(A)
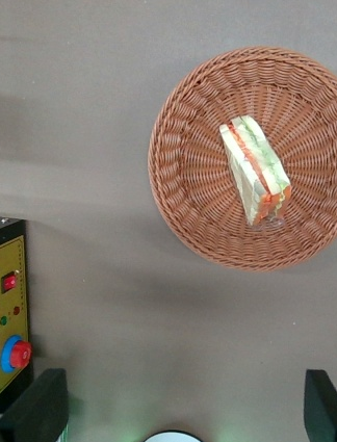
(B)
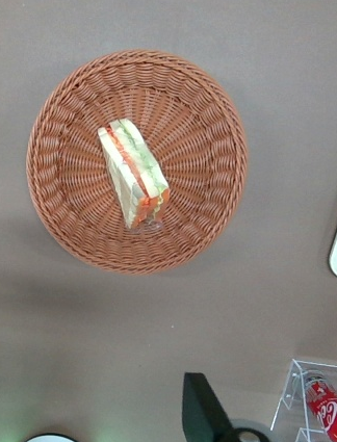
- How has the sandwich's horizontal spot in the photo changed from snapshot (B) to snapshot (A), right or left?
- Right
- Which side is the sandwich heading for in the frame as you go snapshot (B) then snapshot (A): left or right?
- Right
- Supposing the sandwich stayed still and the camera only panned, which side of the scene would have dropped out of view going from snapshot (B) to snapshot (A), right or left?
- Right
